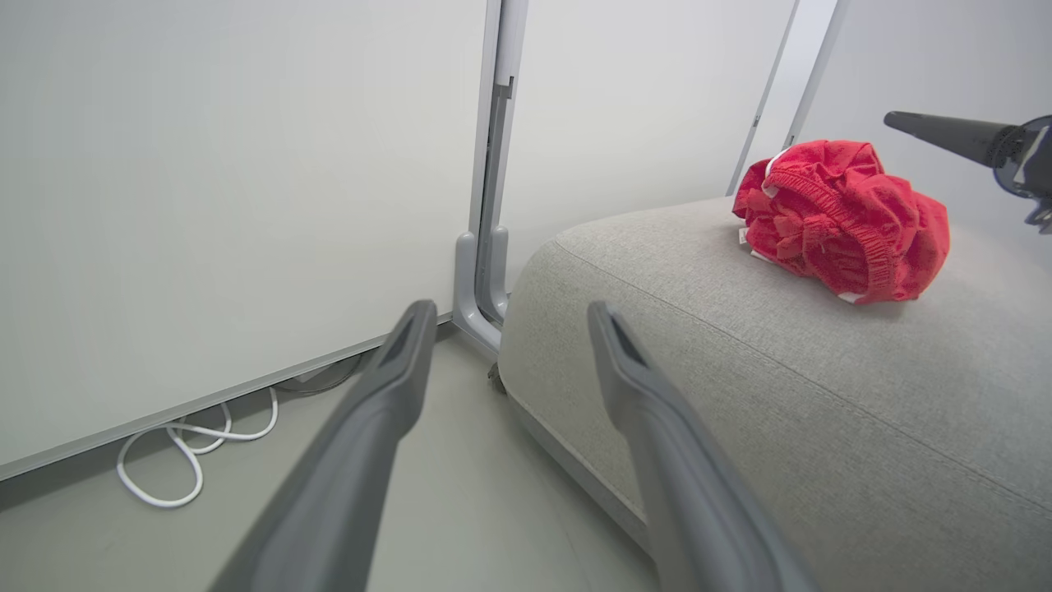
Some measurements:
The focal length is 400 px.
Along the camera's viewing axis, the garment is 334 millimetres out.
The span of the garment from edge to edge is 119 millimetres.
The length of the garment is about 191 millimetres.
